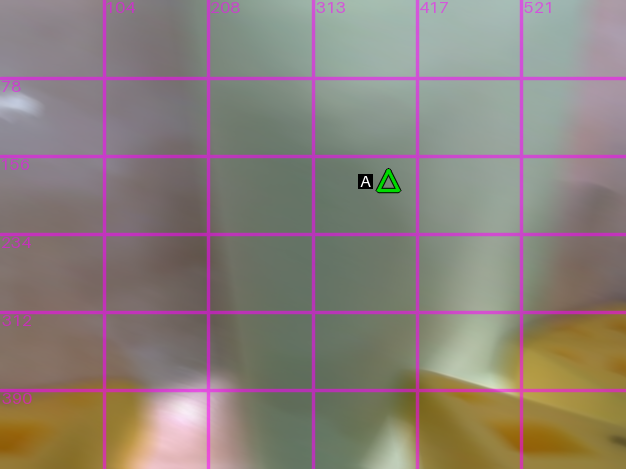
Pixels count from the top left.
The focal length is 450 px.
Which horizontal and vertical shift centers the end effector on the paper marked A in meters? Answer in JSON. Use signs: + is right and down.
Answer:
{"right_m": 0.021, "down_m": -0.045}
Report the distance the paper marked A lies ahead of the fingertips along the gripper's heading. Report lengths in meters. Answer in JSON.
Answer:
{"result_m": 0.006}
